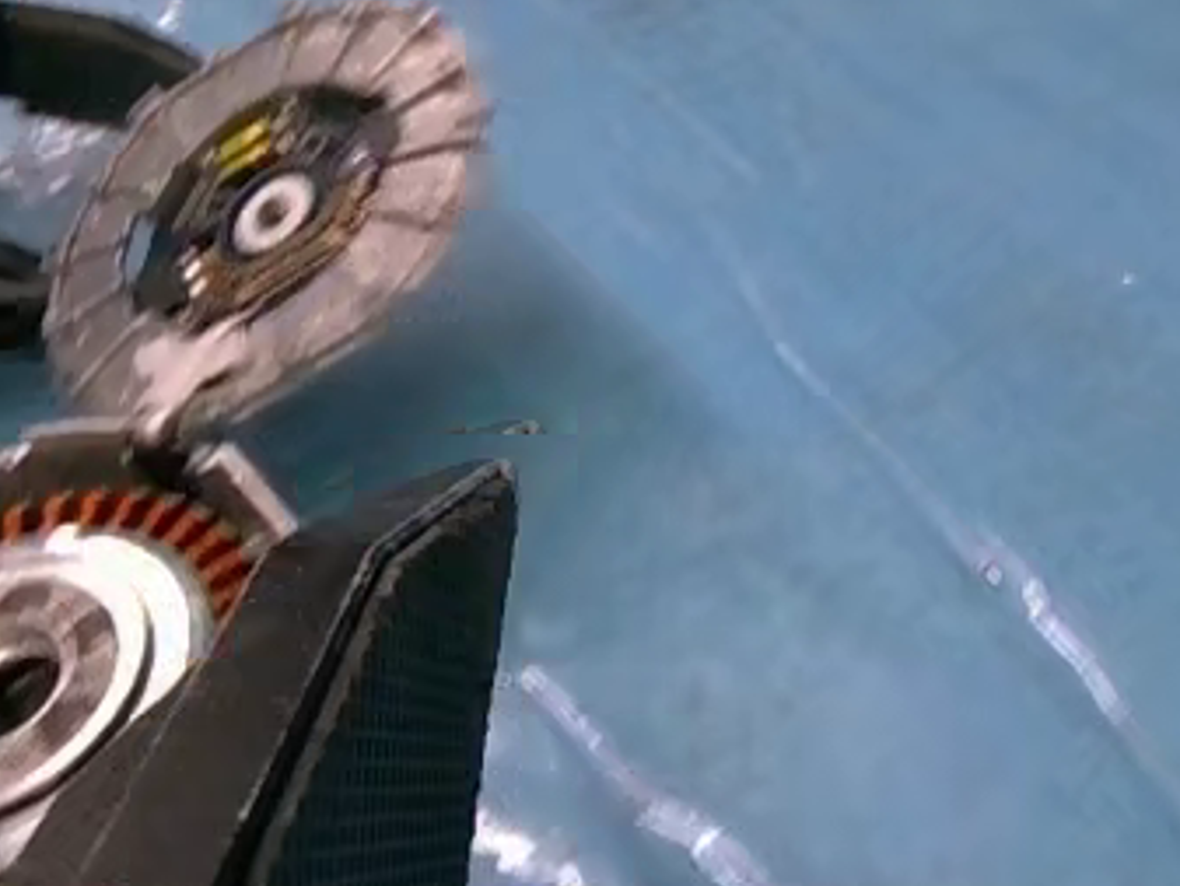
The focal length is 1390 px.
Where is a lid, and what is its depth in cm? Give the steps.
Pixel: (285, 187)
Endpoints: (47, 343), (473, 93)
Size in pixels = √((473 - 47)² + (343 - 93)²) = 494 px
Physical size ≈ 8.8 cm
Depth = focal length · physical size / size in pixels = 1390 · 8.8 / 494 = 24.8 cm
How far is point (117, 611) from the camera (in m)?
0.21
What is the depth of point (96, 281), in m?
0.25
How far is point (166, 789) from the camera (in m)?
0.06
